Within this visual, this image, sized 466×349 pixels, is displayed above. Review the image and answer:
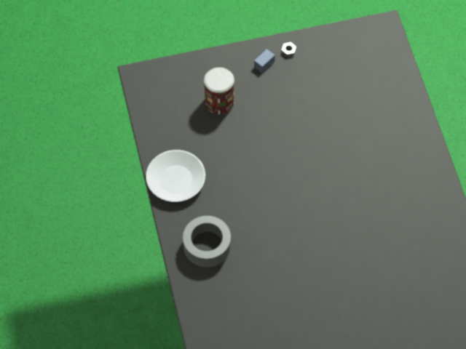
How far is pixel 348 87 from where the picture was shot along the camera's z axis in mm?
3614

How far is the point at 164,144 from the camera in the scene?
353.5 cm

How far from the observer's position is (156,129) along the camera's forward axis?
3556mm

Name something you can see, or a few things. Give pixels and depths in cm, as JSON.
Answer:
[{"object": "nut", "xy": [288, 46], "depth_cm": 366.7}, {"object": "plate", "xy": [175, 175], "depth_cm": 348.6}]

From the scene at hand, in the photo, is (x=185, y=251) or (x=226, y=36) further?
(x=226, y=36)

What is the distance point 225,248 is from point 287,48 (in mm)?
624

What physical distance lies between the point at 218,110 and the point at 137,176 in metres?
0.90

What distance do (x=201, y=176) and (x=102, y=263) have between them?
2.902 ft

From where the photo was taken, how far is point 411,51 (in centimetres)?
366.7

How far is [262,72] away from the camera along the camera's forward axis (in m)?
3.64

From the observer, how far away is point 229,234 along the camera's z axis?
335.6 cm

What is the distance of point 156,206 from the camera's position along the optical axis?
135.78 inches

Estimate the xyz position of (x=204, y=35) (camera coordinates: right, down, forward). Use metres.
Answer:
(-0.092, -0.459, 4.657)

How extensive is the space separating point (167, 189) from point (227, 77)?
315 mm

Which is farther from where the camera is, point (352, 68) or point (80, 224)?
point (80, 224)

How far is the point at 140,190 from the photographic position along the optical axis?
437.2 centimetres

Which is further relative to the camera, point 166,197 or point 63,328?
point 63,328

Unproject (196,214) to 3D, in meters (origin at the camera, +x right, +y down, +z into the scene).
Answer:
(-0.089, 0.097, 3.438)
